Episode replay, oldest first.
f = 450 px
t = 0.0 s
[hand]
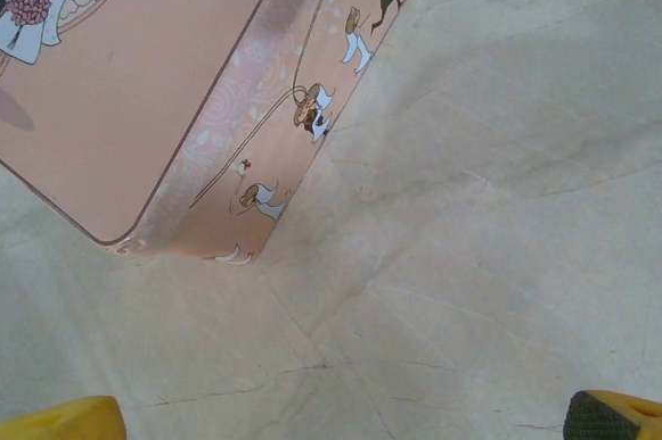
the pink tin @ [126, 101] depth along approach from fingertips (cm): 10.3
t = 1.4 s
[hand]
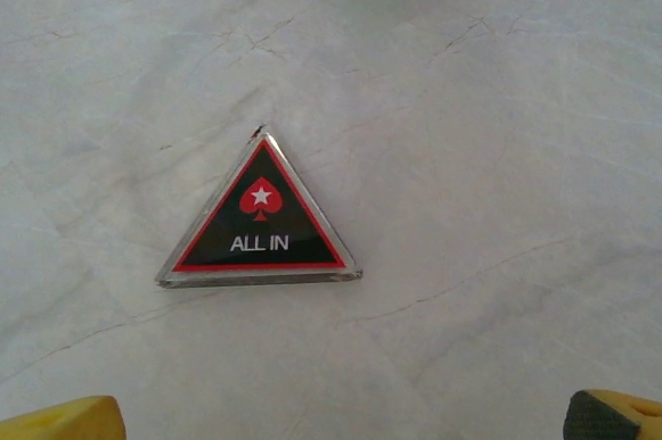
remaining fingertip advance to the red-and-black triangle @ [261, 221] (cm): 7.6
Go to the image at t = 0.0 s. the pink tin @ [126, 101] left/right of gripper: left
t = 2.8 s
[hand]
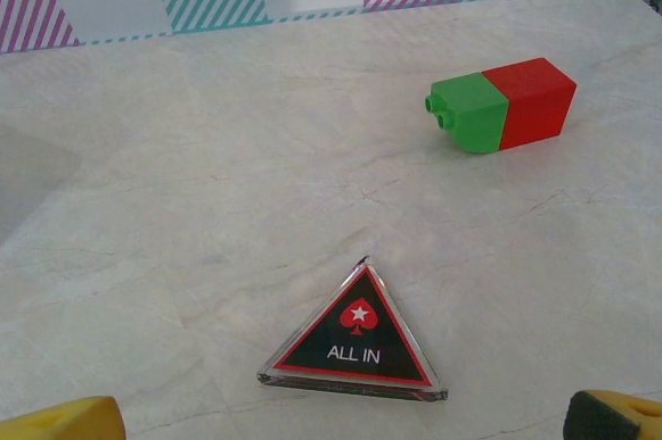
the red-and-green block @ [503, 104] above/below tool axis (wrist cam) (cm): 4.0 up
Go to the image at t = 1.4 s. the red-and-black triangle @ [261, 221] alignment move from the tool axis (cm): 2.8 to the left, then 1.3 up
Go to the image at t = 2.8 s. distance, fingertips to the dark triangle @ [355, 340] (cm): 8.0
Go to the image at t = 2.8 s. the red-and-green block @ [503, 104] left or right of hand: right
